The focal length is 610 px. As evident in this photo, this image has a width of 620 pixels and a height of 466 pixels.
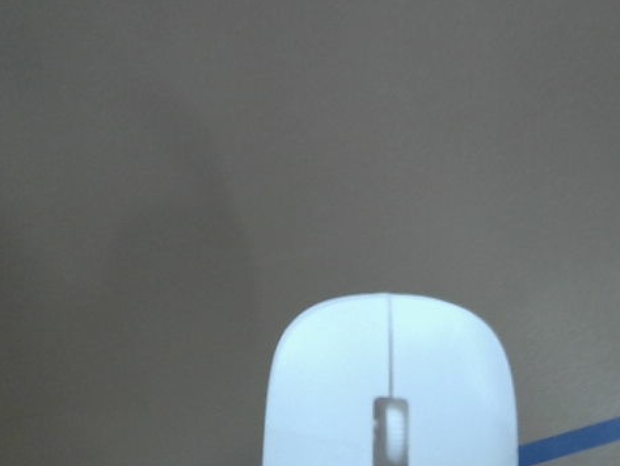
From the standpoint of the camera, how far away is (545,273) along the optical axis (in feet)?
0.85

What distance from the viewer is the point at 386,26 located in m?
0.25

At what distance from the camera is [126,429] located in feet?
0.85

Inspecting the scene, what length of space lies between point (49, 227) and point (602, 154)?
0.24 meters

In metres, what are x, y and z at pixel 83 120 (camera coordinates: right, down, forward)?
(-0.092, -0.046, 0.253)

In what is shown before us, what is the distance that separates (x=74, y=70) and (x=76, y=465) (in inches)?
6.46

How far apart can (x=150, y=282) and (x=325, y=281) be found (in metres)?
0.07

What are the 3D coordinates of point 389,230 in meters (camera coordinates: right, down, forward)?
(0.034, -0.001, 0.258)

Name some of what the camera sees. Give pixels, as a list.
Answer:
- mouse (387,436)

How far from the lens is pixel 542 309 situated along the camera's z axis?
26.1 centimetres

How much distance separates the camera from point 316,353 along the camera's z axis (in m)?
0.13

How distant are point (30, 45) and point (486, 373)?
0.728 feet

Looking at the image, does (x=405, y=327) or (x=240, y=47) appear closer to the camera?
(x=405, y=327)

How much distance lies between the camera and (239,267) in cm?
25.7

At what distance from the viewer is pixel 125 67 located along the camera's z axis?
25.2cm

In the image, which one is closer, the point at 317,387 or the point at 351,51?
the point at 317,387

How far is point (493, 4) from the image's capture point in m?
0.25
